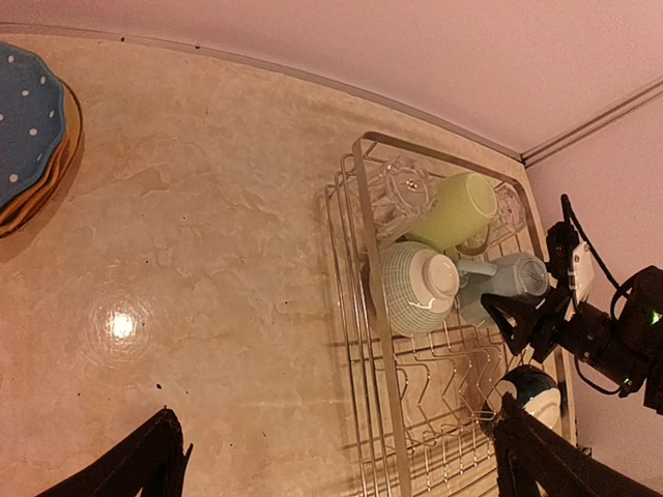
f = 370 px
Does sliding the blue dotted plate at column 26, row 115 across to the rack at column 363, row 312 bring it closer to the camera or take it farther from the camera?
farther
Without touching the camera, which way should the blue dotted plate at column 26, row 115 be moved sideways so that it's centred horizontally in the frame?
right
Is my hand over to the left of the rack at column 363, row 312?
yes
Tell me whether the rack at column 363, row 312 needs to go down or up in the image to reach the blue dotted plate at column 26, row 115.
up
